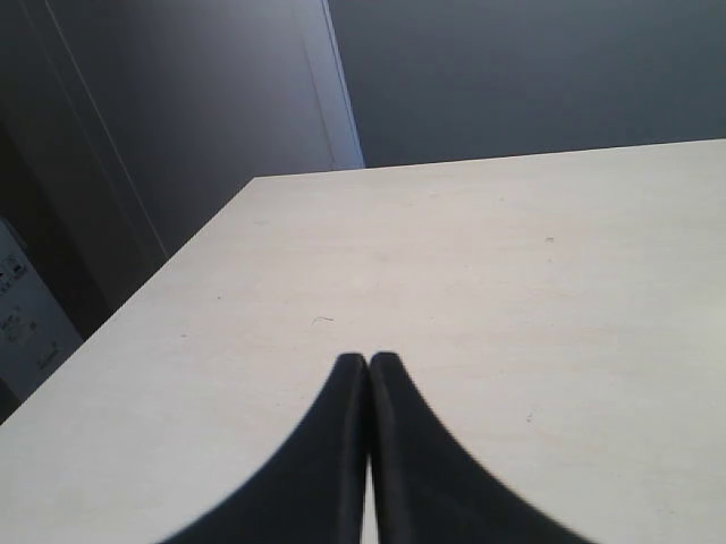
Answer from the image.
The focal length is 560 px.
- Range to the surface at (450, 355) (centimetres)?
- The surface at (450, 355) sits 41.6cm from the camera.
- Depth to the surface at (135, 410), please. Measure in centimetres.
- In camera coordinates, the surface at (135, 410) has a depth of 43.5cm.
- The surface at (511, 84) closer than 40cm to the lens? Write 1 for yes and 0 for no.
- 0
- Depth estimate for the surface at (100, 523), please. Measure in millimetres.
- The distance from the camera to the surface at (100, 523) is 350mm.
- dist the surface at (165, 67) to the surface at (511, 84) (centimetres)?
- The segment joining the surface at (165, 67) and the surface at (511, 84) has a length of 58.5cm.
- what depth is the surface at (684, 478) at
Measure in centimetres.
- Measured from the camera, the surface at (684, 478) is 29.9cm away.
